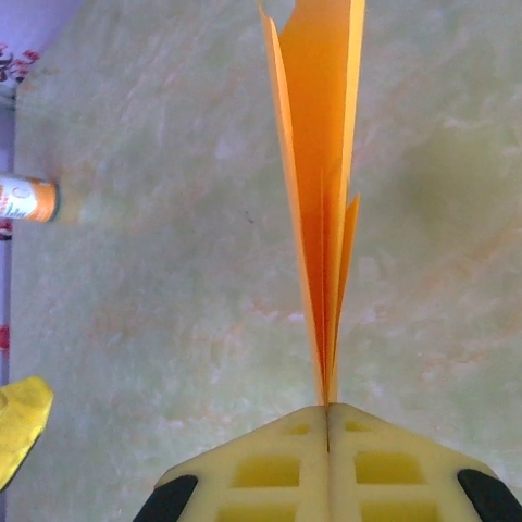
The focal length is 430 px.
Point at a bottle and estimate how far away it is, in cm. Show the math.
Location: (3, 195)
Opposite edges: (8, 218), (16, 175)
Apparent size = sqrt((16 - 8)^2 + (218 - 175)^2) = 44 px
Real size: about 5.1 cm
Depth = focal length * real size / apparent size = 430 * 5.1 / 44 = 49.8 cm
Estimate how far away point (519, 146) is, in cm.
19.6
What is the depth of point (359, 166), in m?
0.25
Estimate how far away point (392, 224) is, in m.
0.23
